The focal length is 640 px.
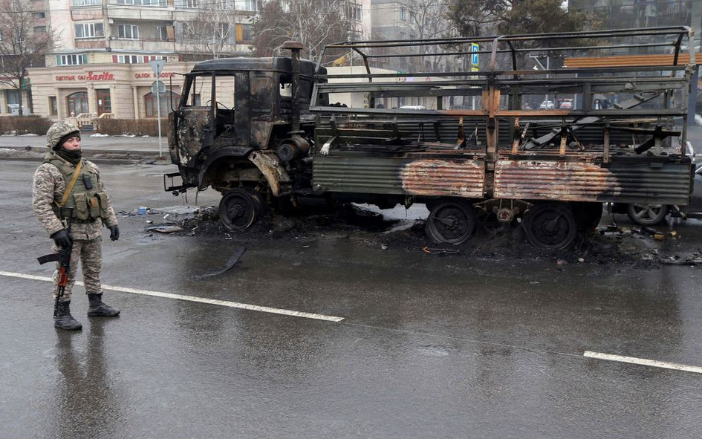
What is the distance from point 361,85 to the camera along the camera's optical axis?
29.0ft

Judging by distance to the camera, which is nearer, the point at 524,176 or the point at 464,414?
the point at 464,414

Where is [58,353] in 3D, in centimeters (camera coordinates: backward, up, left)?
(-510, -107, 232)

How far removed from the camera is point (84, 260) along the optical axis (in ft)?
19.3

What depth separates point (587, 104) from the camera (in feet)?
26.1

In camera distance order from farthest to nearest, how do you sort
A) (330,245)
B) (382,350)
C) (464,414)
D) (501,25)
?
(501,25) → (330,245) → (382,350) → (464,414)

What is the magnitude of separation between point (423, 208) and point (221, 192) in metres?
3.66

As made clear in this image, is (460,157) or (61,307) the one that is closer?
(61,307)

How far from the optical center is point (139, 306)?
20.8ft

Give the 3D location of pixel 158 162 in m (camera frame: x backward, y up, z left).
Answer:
(-21.69, 1.93, 6.49)

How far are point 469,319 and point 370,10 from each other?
6927cm

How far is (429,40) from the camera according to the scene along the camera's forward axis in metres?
8.71

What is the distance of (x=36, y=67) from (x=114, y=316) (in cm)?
5233

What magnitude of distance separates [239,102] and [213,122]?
532mm

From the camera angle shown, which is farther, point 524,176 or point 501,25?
point 501,25

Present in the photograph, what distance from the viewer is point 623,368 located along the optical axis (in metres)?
4.69

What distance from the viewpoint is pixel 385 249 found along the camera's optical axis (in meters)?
8.75

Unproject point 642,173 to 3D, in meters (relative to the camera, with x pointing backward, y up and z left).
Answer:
(-7.53, 0.54, -3.42)

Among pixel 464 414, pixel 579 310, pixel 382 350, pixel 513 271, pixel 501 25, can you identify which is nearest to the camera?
pixel 464 414

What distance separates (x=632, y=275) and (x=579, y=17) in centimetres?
2175

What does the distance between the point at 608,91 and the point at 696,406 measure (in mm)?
5207

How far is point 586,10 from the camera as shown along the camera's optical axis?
32.7 metres

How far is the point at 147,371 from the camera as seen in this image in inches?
186
